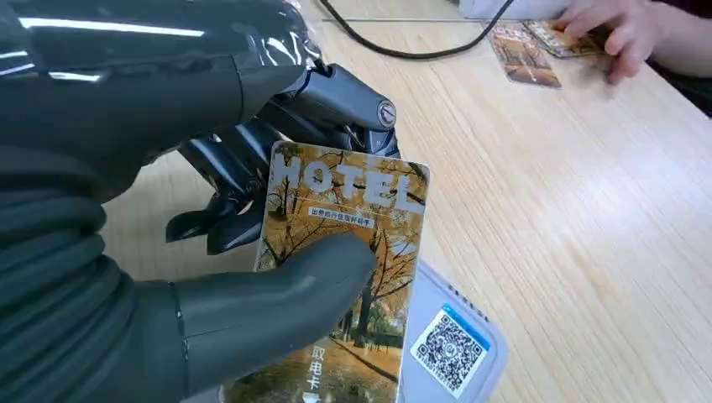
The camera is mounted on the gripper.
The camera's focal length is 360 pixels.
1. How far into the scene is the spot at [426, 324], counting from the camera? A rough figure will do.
127 millimeters
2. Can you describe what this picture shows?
A dark robotic hand holds a hotel card with an autumn tree scene over a light wooden table, while a person's hand touches similar cards at the upper right.
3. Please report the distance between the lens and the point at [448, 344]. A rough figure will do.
124 millimeters
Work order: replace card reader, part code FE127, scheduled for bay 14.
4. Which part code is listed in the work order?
FE127
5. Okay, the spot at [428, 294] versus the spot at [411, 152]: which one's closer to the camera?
The spot at [428, 294]
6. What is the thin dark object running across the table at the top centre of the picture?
It is a black cable.
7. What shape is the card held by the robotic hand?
It is a rectangle with rounded corners.
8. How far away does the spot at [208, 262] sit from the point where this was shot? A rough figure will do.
159 millimeters
